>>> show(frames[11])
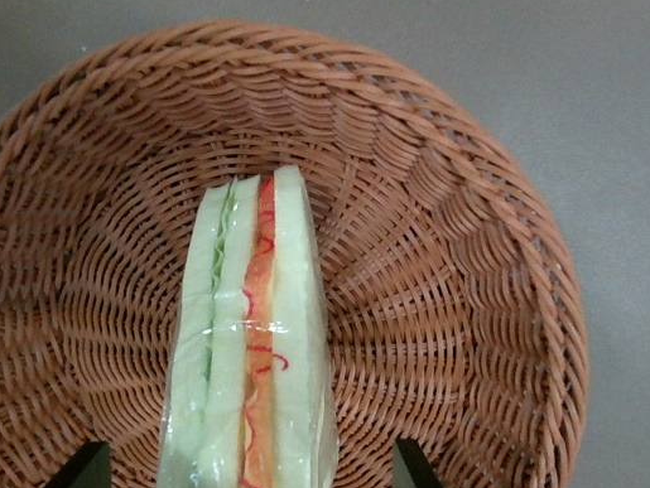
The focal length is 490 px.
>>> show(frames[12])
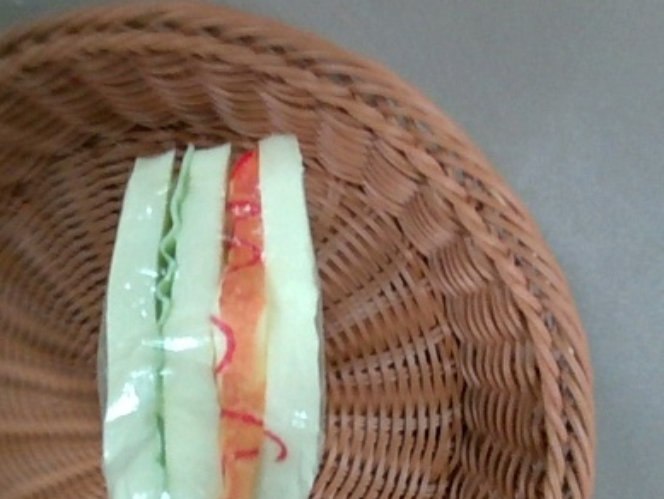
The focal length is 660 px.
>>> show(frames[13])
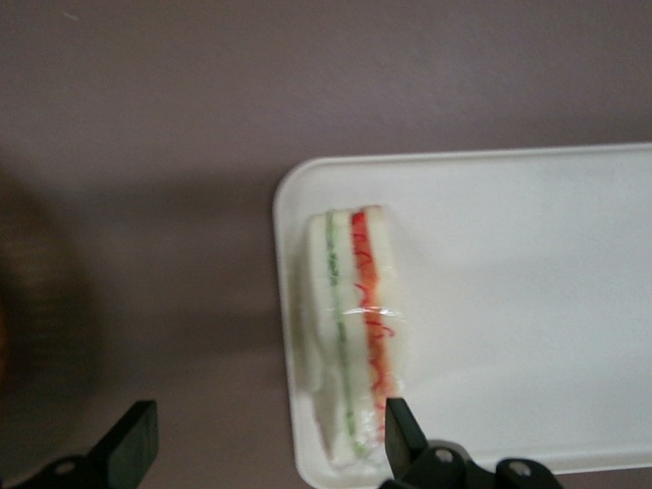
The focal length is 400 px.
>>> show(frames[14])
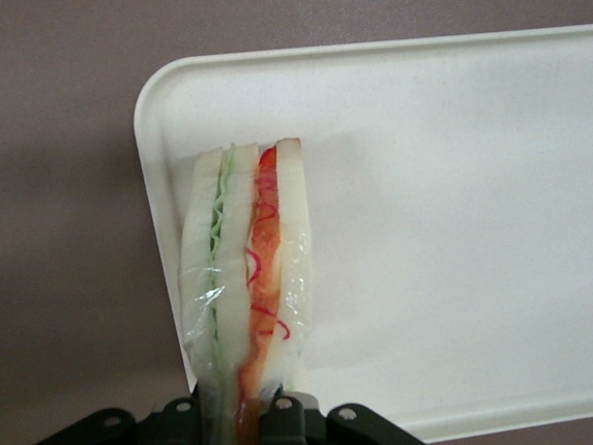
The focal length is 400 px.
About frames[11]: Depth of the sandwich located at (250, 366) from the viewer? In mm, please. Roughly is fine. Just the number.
162
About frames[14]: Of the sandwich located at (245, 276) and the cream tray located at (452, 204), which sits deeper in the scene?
cream tray
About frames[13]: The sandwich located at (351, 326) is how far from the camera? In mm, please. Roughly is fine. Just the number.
227
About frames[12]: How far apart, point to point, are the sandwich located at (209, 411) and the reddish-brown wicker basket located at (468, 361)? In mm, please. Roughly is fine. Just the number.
147
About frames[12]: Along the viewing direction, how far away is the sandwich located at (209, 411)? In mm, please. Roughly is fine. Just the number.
123
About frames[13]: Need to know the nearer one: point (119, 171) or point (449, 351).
point (119, 171)
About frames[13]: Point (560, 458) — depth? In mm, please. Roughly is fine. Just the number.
335
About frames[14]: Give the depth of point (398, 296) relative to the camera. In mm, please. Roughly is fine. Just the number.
261
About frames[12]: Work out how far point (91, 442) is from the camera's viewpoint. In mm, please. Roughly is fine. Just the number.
273
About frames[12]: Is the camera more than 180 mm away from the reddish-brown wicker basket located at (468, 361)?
yes
